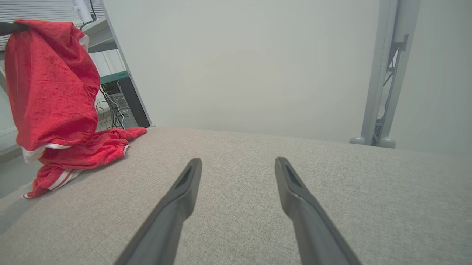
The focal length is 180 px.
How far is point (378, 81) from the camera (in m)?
0.444
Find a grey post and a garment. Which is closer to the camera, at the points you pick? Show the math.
Grey post: pixel (383, 73), depth ≈ 43.4 cm
Garment: pixel (51, 92), depth ≈ 28.3 cm
Depths: 28.3 < 43.4
Closer to the camera: garment
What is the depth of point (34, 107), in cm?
26.6
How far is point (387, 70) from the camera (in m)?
0.429
